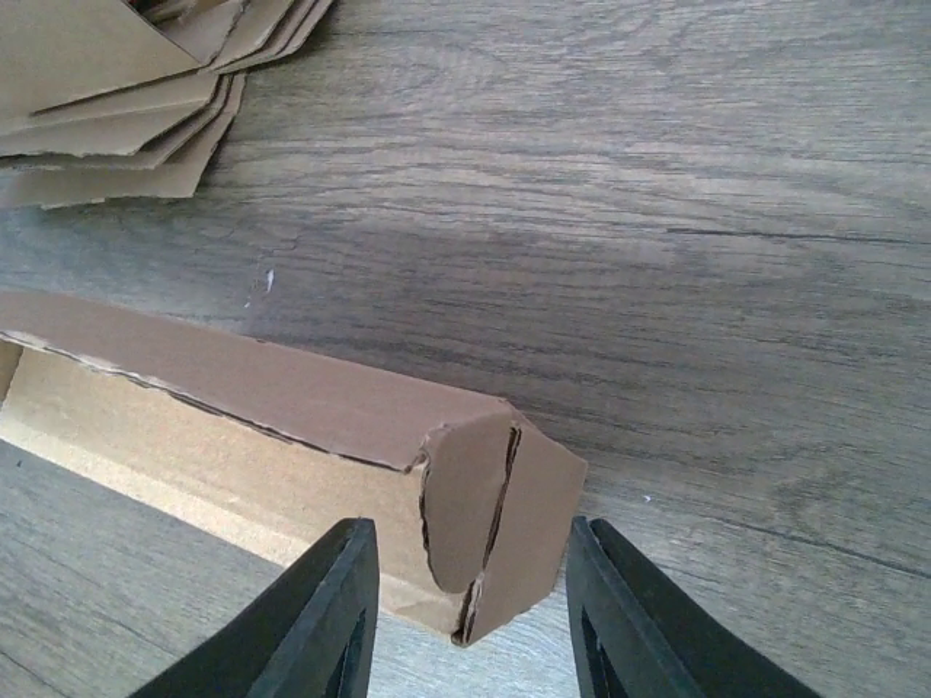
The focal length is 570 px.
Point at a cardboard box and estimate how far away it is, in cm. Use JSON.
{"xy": [328, 442], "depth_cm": 9.3}
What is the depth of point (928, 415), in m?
0.18
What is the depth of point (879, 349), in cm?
18.5
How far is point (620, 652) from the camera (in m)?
0.06
